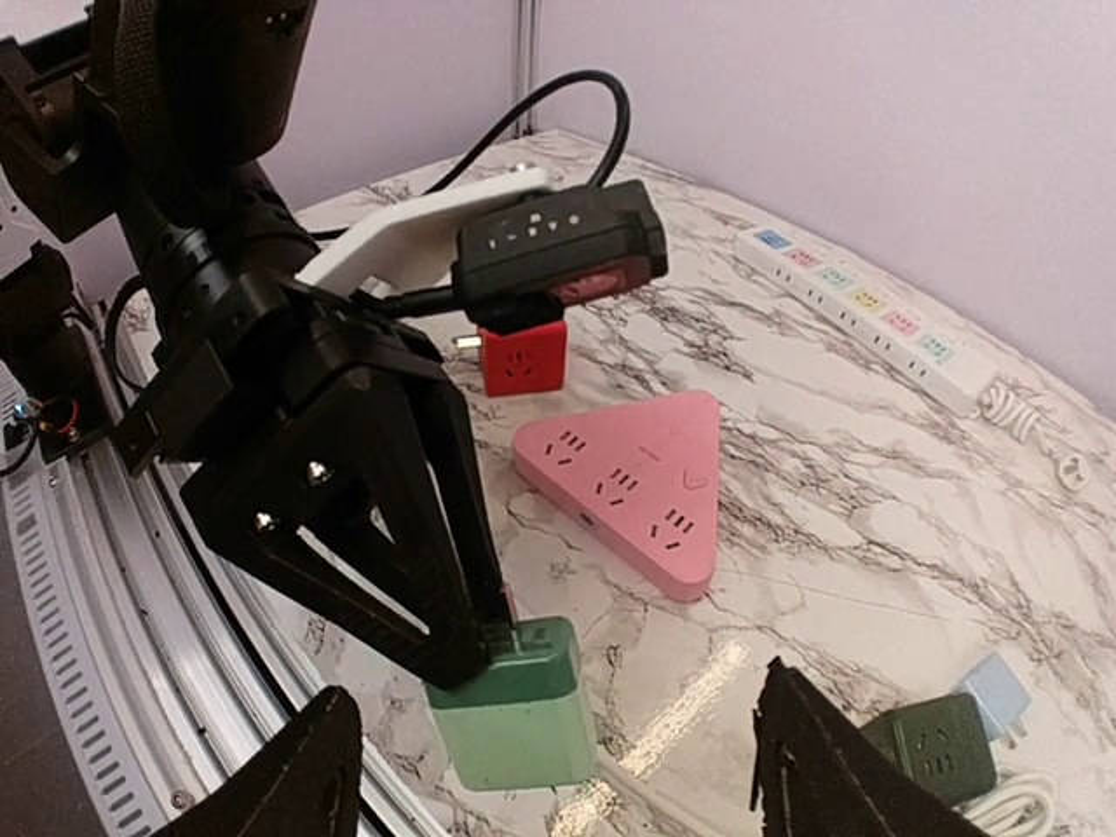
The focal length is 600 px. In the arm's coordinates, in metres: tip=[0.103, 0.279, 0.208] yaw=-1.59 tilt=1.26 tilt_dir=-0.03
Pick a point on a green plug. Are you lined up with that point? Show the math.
Green plug: at (517, 731)
Going straight down, the gripper lands at: (541, 792)
Error right in the picture ~ -0.006 m
Error up in the picture ~ 0.014 m
Picture right, in the arm's axes = (cos(yaw), sin(yaw)) = (cos(-1.59), sin(-1.59)) = (-0.019, -1.000)
Picture up, in the arm's axes = (-sin(yaw), cos(yaw)) = (1.000, -0.019)
Move = error right * picture right + error up * picture up = -0.006 * (-0.019, -1.000) + 0.014 * (1.000, -0.019) = (0.014, 0.006) m
New position = tip + move = (0.103, 0.279) + (0.014, 0.006) = (0.117, 0.285) m
Distance to move = sqrt(0.014**2 + 0.006**2) = 0.015 m
Lined up (within 0.02 m)? 0.015 < 0.02, so yes
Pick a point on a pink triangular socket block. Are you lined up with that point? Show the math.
Pink triangular socket block: at (633, 469)
Going straight down, the gripper lands at: (541, 792)
Error right in the picture ~ 0.059 m
Error up in the picture ~ 0.201 m
Picture right, in the arm's axes = (cos(yaw), sin(yaw)) = (cos(-1.59), sin(-1.59)) = (-0.019, -1.000)
Picture up, in the arm's axes = (-sin(yaw), cos(yaw)) = (1.000, -0.019)
Move = error right * picture right + error up * picture up = 0.059 * (-0.019, -1.000) + 0.201 * (1.000, -0.019) = (0.200, -0.063) m
New position = tip + move = (0.103, 0.279) + (0.200, -0.063) = (0.303, 0.216) m
Distance to move = sqrt(0.200**2 + (-0.063)**2) = 0.210 m
Lined up (within 0.02 m)? 0.210 >= 0.02, so no
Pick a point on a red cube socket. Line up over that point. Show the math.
Red cube socket: at (525, 361)
Going straight down, the gripper lands at: (541, 792)
Error right in the picture ~ -0.007 m
Error up in the picture ~ 0.303 m
Picture right, in the arm's axes = (cos(yaw), sin(yaw)) = (cos(-1.59), sin(-1.59)) = (-0.019, -1.000)
Picture up, in the arm's axes = (-sin(yaw), cos(yaw)) = (1.000, -0.019)
Move = error right * picture right + error up * picture up = -0.007 * (-0.019, -1.000) + 0.303 * (1.000, -0.019) = (0.303, 0.001) m
New position = tip + move = (0.103, 0.279) + (0.303, 0.001) = (0.406, 0.280) m
Distance to move = sqrt(0.303**2 + 0.001**2) = 0.303 m
Lined up before the move (within 0.02 m)? 0.303 >= 0.02, so no
